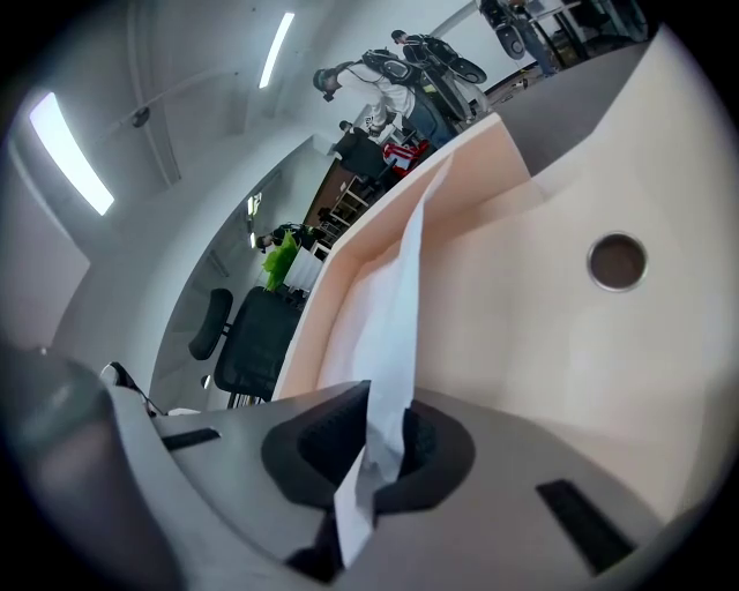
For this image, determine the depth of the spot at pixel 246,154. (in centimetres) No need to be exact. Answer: 221
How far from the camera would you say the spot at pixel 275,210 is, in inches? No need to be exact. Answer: 227
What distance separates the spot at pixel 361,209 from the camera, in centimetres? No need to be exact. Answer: 475
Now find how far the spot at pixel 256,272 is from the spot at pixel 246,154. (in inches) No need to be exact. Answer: 206
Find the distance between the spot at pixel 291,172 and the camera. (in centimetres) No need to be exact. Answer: 417
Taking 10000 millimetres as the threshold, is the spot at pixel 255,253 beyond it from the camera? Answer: No
